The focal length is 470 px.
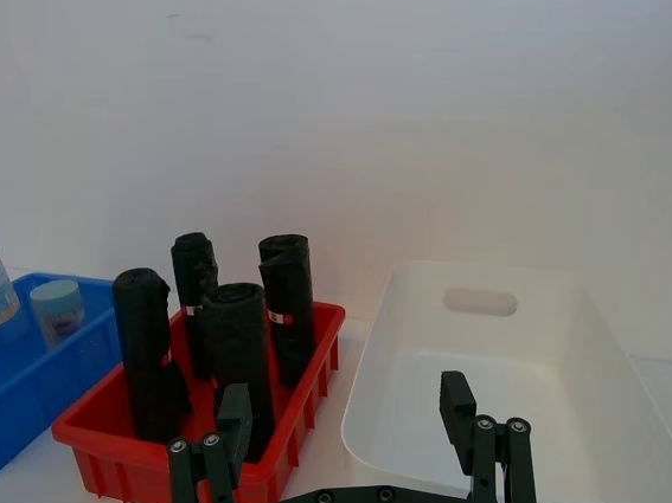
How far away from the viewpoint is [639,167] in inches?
18.28

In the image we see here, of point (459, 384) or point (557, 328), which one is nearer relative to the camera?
point (459, 384)

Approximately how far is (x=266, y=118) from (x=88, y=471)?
0.40 metres

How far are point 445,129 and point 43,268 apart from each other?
664mm

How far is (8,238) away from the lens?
2.463 feet

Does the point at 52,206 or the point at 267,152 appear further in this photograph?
the point at 52,206

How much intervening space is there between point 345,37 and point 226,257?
0.33 meters

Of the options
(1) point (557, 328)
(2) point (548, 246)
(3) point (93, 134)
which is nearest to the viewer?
(1) point (557, 328)

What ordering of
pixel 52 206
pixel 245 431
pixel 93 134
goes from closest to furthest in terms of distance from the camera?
pixel 245 431 → pixel 93 134 → pixel 52 206

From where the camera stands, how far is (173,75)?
566 mm

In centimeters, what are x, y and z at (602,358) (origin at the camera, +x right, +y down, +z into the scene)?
(22.2, 8.9, 38.7)

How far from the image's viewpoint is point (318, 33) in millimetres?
502

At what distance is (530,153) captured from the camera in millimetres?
488

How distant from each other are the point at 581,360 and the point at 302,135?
377 millimetres

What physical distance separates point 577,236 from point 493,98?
176 millimetres

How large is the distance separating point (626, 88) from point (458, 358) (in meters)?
0.32

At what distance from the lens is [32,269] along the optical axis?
0.76 m

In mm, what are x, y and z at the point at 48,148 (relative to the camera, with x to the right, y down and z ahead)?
(-411, -147, 658)

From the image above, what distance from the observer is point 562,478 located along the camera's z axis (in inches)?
14.93

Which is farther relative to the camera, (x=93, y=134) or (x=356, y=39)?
(x=93, y=134)

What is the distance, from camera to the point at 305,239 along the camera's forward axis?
1.455 feet

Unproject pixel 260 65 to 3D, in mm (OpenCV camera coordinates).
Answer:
(-87, -214, 533)

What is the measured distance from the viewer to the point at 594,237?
501 millimetres
